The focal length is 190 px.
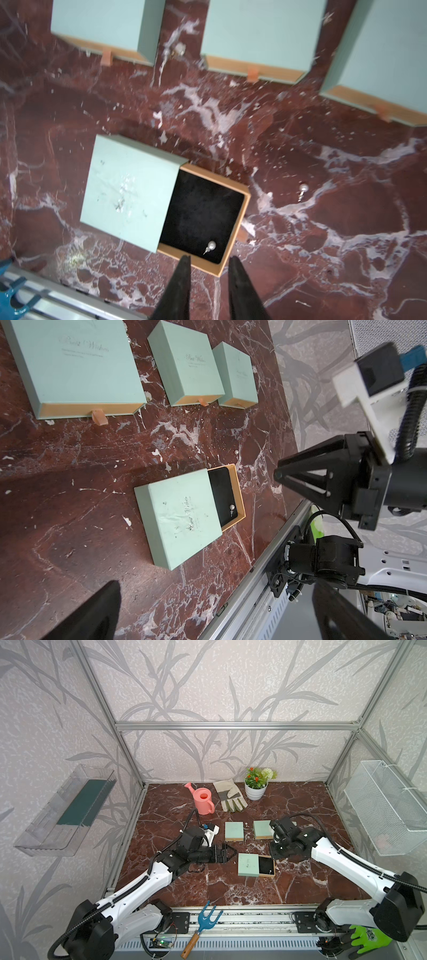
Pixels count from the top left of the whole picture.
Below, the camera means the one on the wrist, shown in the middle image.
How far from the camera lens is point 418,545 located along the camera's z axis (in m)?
0.558

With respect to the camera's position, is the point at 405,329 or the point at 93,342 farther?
the point at 405,329

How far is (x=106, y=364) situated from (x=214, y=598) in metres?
0.312

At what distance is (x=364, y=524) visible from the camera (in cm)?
18.3

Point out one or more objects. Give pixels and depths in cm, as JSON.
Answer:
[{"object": "box", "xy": [228, 494], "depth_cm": 32.4}]

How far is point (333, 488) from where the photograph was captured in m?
0.201

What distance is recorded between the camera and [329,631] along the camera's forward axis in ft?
0.263

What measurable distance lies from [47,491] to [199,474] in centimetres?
15.4

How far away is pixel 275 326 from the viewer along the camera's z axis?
644 millimetres

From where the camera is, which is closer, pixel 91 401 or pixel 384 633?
pixel 384 633

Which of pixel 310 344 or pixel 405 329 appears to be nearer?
pixel 405 329

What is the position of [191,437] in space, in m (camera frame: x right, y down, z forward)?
(-0.034, -0.063, 0.305)

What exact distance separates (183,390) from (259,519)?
0.945ft

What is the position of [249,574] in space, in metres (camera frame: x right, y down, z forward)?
(0.068, 0.169, 0.364)

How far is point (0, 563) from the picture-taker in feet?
0.479

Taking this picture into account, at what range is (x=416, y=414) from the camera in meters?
0.153

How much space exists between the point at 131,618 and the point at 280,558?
0.337 metres

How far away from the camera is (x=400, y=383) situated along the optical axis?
0.153 meters
